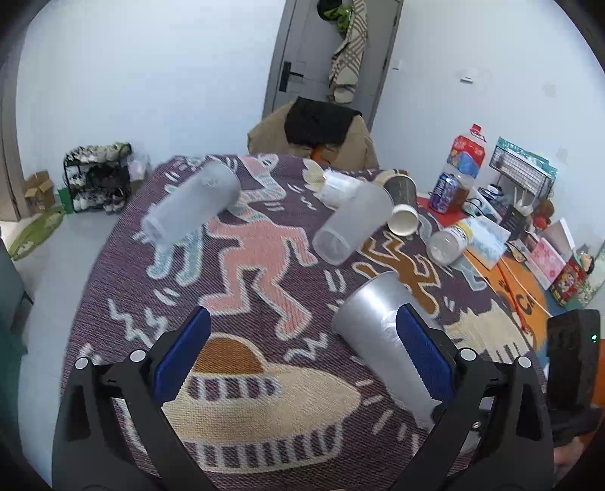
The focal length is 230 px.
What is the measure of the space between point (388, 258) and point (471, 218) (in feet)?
1.036

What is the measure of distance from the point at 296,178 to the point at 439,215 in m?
0.420

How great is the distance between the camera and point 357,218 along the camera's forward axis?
13.50 inches

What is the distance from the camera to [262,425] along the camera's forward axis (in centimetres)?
15.1

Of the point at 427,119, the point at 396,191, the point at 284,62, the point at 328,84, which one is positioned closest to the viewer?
the point at 396,191

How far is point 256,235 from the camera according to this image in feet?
1.155

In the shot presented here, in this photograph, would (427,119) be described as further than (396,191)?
Yes

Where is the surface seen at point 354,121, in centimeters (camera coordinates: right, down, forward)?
(23.0, -53.4, 91.5)

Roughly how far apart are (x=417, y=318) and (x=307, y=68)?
1.815 metres

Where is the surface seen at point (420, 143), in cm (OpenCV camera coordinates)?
(75.8, -63.5, 125.7)

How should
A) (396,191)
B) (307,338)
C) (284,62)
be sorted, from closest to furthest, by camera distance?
(307,338)
(396,191)
(284,62)

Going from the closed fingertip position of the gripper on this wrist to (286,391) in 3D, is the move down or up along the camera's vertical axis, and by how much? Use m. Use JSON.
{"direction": "down", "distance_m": 0.103}

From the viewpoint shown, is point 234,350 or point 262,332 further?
point 262,332

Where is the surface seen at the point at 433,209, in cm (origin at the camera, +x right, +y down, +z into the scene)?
(39.0, -9.7, 61.0)

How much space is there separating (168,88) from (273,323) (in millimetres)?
1785

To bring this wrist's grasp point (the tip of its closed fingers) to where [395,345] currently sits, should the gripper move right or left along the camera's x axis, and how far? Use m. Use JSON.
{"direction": "right", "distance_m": 0.084}

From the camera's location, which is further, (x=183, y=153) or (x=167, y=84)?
(x=183, y=153)

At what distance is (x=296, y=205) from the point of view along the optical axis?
449 mm

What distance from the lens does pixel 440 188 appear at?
1.874 ft

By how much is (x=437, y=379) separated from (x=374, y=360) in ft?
0.477

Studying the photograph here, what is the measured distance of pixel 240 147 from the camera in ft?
5.427

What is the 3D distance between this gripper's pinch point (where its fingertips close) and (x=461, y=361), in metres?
0.091

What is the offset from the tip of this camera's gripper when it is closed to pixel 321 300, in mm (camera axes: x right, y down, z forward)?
(23, 37, 147)

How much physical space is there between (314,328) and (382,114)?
1872mm

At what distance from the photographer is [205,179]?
321 mm

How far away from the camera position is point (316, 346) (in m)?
0.225

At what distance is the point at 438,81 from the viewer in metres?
0.983
